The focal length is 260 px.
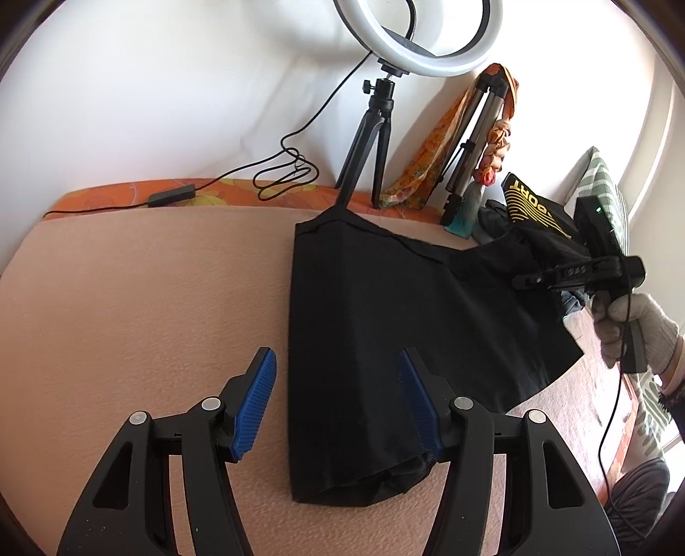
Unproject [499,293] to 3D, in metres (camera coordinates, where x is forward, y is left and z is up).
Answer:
(0.248, -0.177, -0.011)

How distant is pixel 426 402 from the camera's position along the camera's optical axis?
7.8cm

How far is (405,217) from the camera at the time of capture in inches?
15.89

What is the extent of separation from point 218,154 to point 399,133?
28.2cm

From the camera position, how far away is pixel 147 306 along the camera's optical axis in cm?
17.0

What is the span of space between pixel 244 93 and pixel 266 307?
289 mm

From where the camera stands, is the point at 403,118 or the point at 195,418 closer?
the point at 195,418

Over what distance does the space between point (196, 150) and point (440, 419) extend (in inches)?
16.23

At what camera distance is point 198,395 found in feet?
0.461

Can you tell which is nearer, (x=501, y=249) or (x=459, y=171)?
(x=501, y=249)

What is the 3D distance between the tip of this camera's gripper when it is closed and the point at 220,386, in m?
0.087

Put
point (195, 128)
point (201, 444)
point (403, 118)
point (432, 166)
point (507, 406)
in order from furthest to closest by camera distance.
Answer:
point (432, 166), point (403, 118), point (195, 128), point (507, 406), point (201, 444)

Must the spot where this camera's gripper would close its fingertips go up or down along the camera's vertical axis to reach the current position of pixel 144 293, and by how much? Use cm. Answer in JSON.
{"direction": "up", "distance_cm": 2.6}

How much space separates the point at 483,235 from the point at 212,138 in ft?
1.555

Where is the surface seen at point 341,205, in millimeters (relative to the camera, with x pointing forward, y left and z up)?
(307, -4, 95)

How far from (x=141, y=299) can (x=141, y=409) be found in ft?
0.308

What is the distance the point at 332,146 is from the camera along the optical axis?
36.3 centimetres

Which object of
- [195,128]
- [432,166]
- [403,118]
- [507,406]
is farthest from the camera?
[432,166]

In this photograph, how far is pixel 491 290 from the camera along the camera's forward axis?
0.824ft

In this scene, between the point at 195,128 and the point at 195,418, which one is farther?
the point at 195,128

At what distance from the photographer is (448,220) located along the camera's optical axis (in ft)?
1.363

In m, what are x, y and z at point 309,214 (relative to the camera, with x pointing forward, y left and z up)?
(0.322, 0.036, 0.087)

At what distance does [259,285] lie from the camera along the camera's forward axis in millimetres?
223

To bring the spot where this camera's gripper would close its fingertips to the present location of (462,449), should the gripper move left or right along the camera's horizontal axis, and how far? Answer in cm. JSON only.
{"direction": "right", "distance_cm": 3.4}

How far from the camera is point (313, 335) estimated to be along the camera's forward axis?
0.197m

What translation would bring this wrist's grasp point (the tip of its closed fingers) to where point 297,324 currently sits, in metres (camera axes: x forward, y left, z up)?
(0.070, 0.031, 0.003)

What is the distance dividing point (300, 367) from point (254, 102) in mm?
336
